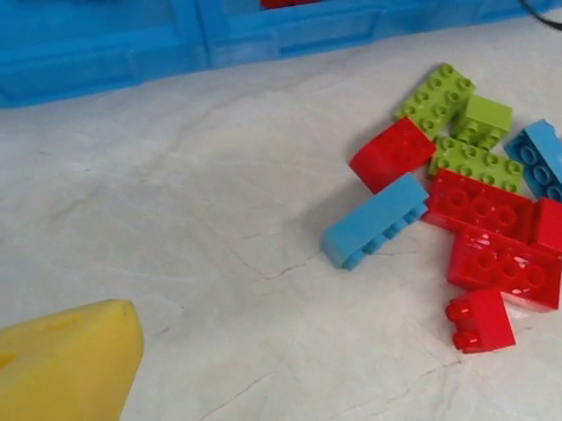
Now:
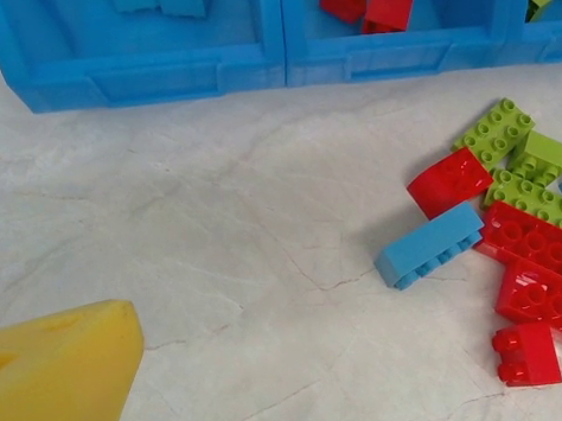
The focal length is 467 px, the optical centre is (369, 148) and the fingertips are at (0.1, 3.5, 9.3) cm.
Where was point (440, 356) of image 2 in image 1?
[394, 332]
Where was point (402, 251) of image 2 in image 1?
[347, 230]
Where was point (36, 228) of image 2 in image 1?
out of view
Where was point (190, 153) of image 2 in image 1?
[111, 149]
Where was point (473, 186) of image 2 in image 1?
[416, 156]
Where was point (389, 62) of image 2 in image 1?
[319, 34]
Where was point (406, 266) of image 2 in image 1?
[352, 245]
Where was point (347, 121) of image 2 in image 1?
[283, 100]
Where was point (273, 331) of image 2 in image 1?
[218, 328]
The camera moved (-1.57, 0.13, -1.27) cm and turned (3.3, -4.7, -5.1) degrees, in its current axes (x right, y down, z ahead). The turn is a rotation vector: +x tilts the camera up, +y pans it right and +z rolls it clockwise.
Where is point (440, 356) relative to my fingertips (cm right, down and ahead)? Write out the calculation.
In image 1: (394, 332)
Lens distortion: small
Corrected for the turn = (394, 332) rotated by (-3.3, 4.7, 5.1) degrees = (415, 368)
Shift in x = 415 - 440 = -25 px
Pixels from centre = 415 - 369 = 46 px
Depth = (focal length * move right - pixels from centre * move ahead) / shift = (467 * (-1.57) - 46 * (-1.27)) / (-25) = (-733.19 - (-58.42)) / (-25) = -674.77 / (-25) = 27.0 cm
Right of the camera = (x - centre x) * depth / focal length = (440 - 369) * 27.0 / 467 = 4.1 cm
Down from the camera = (y - centre y) * depth / focal length = (356 - 148) * 27.0 / 467 = 12.0 cm
From the fingertips = (right, down, depth) - fingertips = (4.1, 12.0, 27.0) - (0.1, 3.5, 9.3) = (4.0, 8.5, 17.7) cm
If I closed now, would that point be between the fingertips? no
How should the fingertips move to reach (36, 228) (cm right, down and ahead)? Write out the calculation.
In image 1: out of view, so can't triangulate
Depth: about 27.1 cm
Right of the camera: about -19.6 cm
Down from the camera: about 4.7 cm
From the fingertips = (right, down, depth) - fingertips = (-19.6, 4.7, 27.1) - (0.1, 3.5, 9.3) = (-19.7, 1.2, 17.8) cm
If I closed now, would that point be between the fingertips? no
